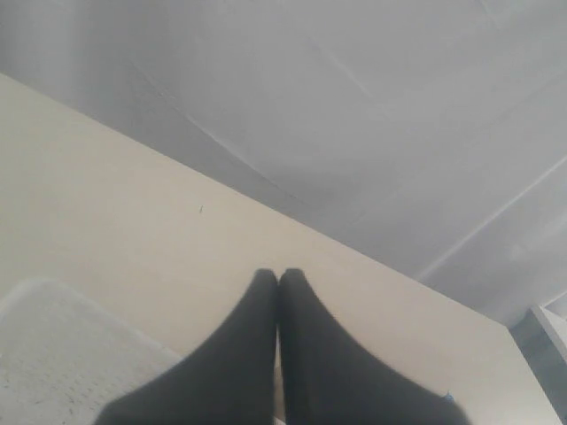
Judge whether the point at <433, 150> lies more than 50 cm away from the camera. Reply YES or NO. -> YES
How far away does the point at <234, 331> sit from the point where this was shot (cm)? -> It's about 8.1 cm away.
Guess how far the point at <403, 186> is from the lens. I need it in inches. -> Close to 40.1 in.
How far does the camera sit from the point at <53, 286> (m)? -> Around 0.276 m.
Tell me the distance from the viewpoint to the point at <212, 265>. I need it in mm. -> It's roughly 527 mm from the lens.
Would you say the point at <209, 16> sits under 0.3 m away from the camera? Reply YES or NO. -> NO
